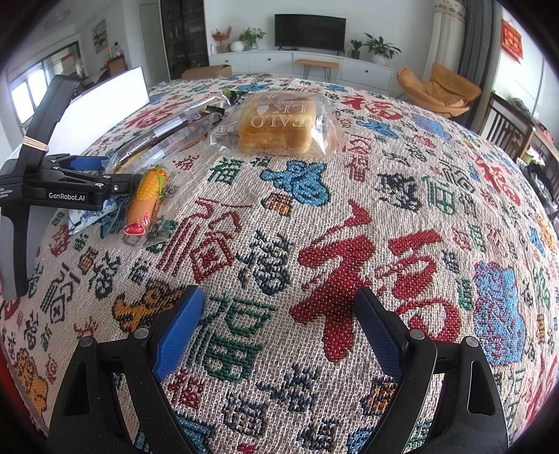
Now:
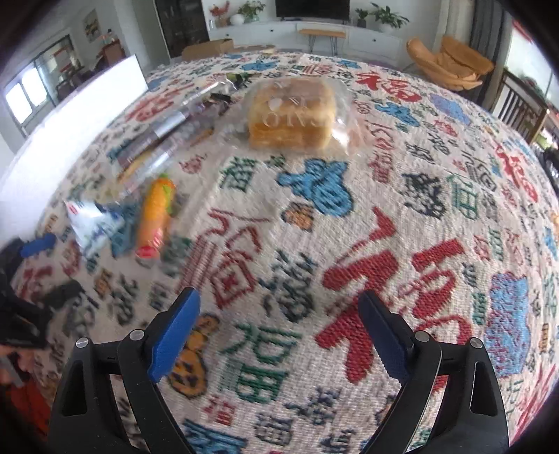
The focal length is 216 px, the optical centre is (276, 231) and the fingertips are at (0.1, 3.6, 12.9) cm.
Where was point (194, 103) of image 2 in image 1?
[191, 112]
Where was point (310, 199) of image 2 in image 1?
[289, 191]
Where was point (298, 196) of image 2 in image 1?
[278, 188]
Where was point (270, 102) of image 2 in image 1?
[258, 108]
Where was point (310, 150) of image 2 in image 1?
[292, 152]
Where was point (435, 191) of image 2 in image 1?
[410, 188]
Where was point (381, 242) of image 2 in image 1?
[357, 228]
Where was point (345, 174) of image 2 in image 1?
[323, 173]
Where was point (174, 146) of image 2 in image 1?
[170, 146]
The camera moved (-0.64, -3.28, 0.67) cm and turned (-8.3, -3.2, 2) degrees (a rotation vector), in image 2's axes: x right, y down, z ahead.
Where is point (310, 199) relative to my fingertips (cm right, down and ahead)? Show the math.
In image 1: (289, 191)
Lens distortion: small
Corrected for the turn = (289, 191) rotated by (8.3, 3.2, -2) degrees = (300, 157)
Parallax in y = 157 - 199 = -42 px
Pixels from centre = 157 - 231 = -74 px
Depth = (focal length × move down - pixels from centre × move ahead) / parallax = (216 × (-3.28) - (-74) × 0.67) / (-42) = (-708.48 - (-49.58)) / (-42) = -658.9 / (-42) = 15.7 cm
Right of the camera = (x - centre x) × depth / focal length = (310 - 276) × 15.7 / 216 = 2.5 cm
Down from the camera = (y - centre y) × depth / focal length = (199 - 231) × 15.7 / 216 = -2.3 cm
Offset = (right, down, depth) - fingertips = (2.5, -2.3, 15.7) - (0.1, 3.6, 12.9) = (2.4, -5.9, 2.8) cm
Between the fingers? no
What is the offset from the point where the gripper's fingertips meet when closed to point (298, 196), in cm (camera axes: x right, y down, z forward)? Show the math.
In image 1: (278, 188)
Lens distortion: small
Corrected for the turn = (278, 188) rotated by (8.3, 3.2, -2) degrees = (288, 154)
Parallax in y = 154 - 196 = -42 px
Pixels from centre = 154 - 231 = -77 px
Depth = (focal length × move down - pixels from centre × move ahead) / parallax = (216 × (-3.28) - (-77) × 0.67) / (-42) = (-708.48 - (-51.59)) / (-42) = -656.89 / (-42) = 15.6 cm
Right of the camera = (x - centre x) × depth / focal length = (298 - 276) × 15.6 / 216 = 1.6 cm
Down from the camera = (y - centre y) × depth / focal length = (196 - 231) × 15.6 / 216 = -2.5 cm
Offset = (right, down, depth) - fingertips = (1.6, -2.5, 15.6) - (0.1, 3.6, 12.9) = (1.5, -6.1, 2.7) cm
Between the fingers? no
